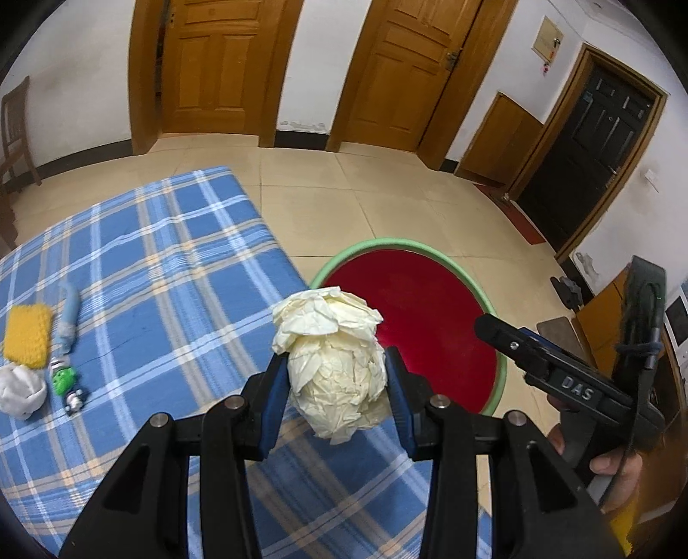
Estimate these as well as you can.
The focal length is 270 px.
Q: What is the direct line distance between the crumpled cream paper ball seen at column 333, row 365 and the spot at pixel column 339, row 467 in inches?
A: 4.0 in
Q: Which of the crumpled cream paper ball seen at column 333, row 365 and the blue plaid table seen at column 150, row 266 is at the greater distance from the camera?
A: the blue plaid table
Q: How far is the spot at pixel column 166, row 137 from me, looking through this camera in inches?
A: 54.6 in
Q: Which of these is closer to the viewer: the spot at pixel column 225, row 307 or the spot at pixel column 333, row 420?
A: the spot at pixel column 333, row 420
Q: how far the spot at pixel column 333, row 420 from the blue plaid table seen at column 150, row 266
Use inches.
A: 8.5 in
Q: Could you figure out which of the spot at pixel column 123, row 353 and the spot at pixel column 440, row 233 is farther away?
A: the spot at pixel column 440, row 233
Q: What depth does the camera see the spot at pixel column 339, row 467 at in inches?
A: 5.7 in
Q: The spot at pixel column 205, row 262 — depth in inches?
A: 8.6 in
